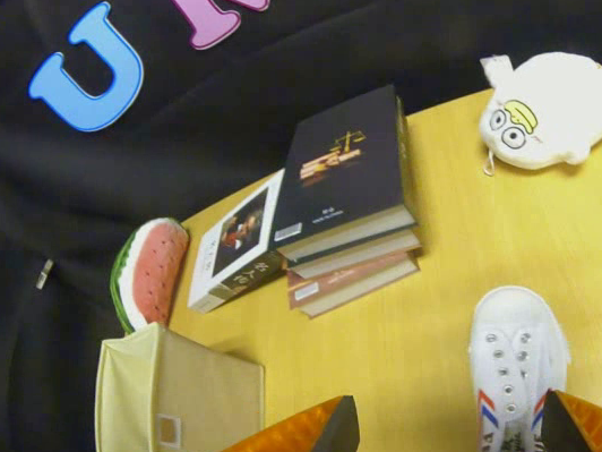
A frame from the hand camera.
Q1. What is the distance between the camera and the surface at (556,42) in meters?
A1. Around 0.561 m

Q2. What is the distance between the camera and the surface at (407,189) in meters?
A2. Around 0.369 m

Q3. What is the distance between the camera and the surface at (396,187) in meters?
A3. Around 0.352 m

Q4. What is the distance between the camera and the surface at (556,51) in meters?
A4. Around 0.577 m

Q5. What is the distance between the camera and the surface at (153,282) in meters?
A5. Around 0.718 m

